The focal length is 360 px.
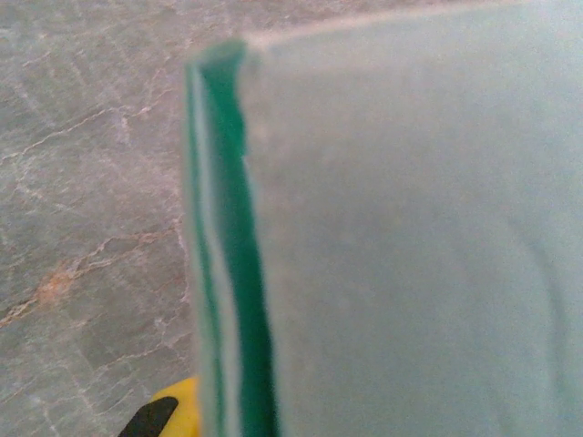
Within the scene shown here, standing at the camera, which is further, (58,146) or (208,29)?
(208,29)

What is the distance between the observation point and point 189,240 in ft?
0.650

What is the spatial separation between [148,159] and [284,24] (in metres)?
0.142

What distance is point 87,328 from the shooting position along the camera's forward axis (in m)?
0.164

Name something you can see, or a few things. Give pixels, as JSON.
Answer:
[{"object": "card", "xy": [401, 237]}]

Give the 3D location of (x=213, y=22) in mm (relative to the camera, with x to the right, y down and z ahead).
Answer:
(-44, -117, 212)

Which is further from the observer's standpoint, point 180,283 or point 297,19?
point 297,19

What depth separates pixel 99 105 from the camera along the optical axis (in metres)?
0.170

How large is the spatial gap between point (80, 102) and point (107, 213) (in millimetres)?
53

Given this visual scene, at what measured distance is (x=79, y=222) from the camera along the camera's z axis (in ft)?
0.535

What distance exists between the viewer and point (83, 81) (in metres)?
0.165

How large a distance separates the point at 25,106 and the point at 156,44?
0.237ft

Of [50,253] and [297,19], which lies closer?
[50,253]

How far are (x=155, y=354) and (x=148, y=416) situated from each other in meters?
0.138

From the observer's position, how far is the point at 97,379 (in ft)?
0.544

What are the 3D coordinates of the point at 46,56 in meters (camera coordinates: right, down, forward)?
(-0.106, -0.071, 0.156)

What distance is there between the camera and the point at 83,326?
163 millimetres

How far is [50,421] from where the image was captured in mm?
154
